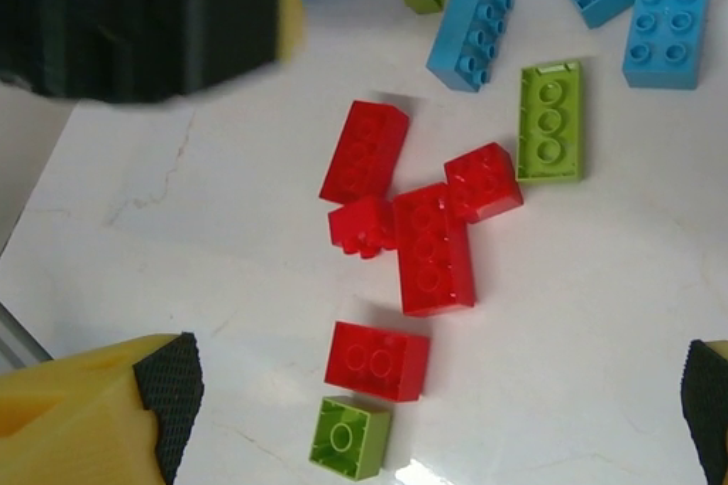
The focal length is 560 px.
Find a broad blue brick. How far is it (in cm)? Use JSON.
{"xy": [670, 19], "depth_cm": 25.8}
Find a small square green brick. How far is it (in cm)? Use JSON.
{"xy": [351, 436], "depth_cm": 27.3}
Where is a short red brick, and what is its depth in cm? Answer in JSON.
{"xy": [379, 360], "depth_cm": 28.0}
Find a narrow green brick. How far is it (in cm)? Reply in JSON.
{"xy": [548, 119], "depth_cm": 28.9}
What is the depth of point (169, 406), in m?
0.08
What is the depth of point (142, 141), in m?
0.48
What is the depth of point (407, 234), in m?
0.29
